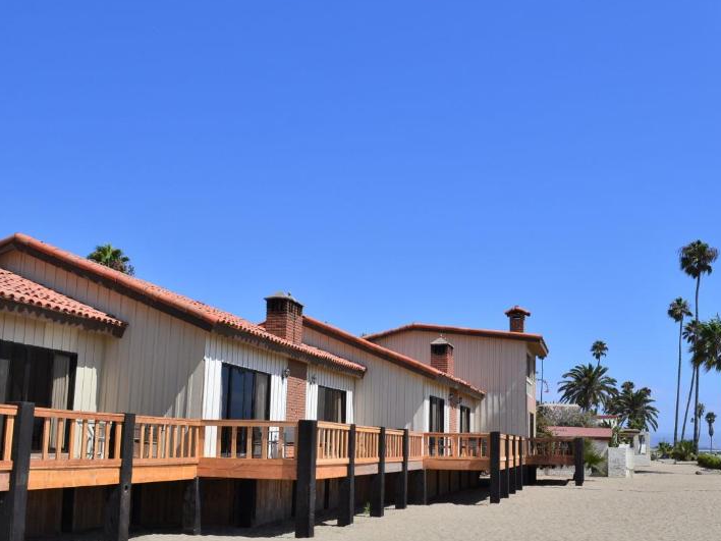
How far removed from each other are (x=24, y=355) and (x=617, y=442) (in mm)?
44491

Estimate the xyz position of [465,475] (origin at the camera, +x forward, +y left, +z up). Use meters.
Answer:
(32.16, -4.04, -7.86)

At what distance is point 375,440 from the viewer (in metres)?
19.8

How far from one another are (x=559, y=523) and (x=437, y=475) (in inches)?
334

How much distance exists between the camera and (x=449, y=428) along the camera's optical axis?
3054 centimetres

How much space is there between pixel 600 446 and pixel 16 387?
110 ft

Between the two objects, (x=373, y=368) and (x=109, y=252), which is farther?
(x=109, y=252)

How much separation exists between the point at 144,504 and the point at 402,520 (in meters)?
5.85

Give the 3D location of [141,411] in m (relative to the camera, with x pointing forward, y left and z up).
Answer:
(16.30, 4.16, -2.68)

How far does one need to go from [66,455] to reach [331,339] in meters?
12.9

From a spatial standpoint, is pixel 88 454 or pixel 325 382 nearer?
pixel 88 454

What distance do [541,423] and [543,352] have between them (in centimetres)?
873

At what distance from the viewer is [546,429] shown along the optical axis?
146 feet

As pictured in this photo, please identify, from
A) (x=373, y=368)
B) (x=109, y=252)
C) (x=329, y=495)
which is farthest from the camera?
(x=109, y=252)

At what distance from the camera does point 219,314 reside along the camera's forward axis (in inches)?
745

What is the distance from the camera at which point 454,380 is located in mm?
29915

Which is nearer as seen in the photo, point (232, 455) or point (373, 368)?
point (232, 455)

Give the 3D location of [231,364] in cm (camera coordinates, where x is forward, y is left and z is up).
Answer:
(1728, 260, -190)

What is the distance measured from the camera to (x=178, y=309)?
16.1 m

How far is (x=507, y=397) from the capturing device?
35.7m

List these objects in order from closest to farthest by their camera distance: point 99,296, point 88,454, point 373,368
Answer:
point 88,454, point 99,296, point 373,368

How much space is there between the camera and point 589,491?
29382mm

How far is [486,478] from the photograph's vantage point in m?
34.6
